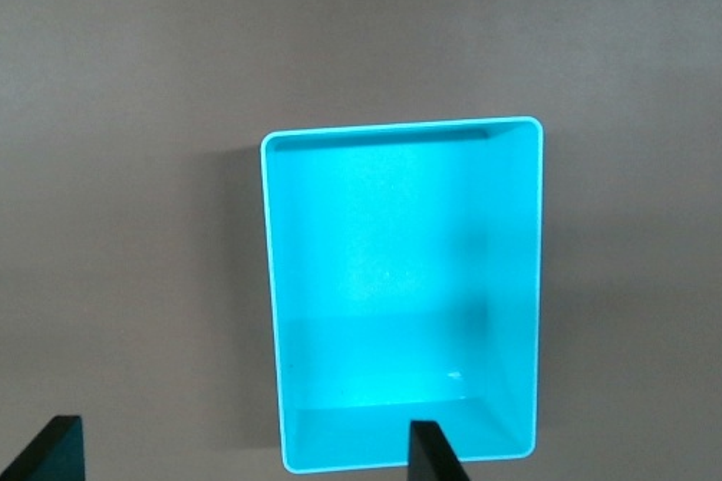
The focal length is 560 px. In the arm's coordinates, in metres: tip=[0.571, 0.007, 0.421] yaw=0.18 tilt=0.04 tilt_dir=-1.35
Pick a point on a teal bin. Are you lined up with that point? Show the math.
Teal bin: pixel (404, 226)
Spot straight below the gripper: (270, 241)
Error right in the picture ≈ 0.138 m
Error up in the picture ≈ -0.007 m (as if seen from straight overhead; perspective puts the point's pixel above the landing spot)
Picture right, in the arm's axes = (cos(yaw), sin(yaw)) = (cos(0.18), sin(0.18)) = (0.984, 0.179)
Picture up, in the arm's axes = (-sin(yaw), cos(yaw)) = (-0.179, 0.984)
Move = error right · picture right + error up · picture up = 0.138 · (0.984, 0.179) + (-0.007) · (-0.179, 0.984) = (0.137, 0.018) m
Goal = tip + move = (0.571, 0.007) + (0.137, 0.018) = (0.708, 0.025) m
Length of the move = √(0.137² + 0.018²) = 0.138 m
Lined up (within 0.02 m)? 0.138 ≥ 0.02, so no
